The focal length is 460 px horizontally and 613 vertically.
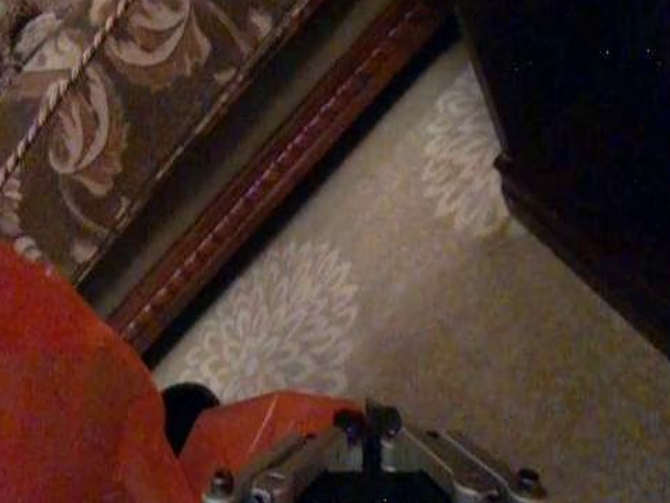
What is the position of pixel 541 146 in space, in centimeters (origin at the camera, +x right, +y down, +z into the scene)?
(23.0, -8.7, 50.9)

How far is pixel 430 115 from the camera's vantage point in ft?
2.885

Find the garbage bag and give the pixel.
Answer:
(9, 416)

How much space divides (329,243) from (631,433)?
550 mm

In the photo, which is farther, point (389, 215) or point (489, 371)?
point (389, 215)

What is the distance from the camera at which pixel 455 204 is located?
72.2 cm

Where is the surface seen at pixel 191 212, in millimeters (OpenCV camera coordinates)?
(-270, -54, 862)

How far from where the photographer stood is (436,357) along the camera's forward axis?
602mm

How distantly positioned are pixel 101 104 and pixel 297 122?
0.329m

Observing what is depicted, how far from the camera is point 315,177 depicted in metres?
1.012

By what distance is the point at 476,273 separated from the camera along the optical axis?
632mm

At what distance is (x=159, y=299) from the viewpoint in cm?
88.8

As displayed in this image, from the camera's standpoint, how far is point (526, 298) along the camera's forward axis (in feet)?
1.857

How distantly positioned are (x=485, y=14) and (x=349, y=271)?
411 millimetres

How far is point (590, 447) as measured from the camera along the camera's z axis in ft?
1.436

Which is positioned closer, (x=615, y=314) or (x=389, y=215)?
(x=615, y=314)

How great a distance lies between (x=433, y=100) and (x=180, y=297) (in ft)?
1.885

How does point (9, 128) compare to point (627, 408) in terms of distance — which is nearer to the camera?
point (627, 408)
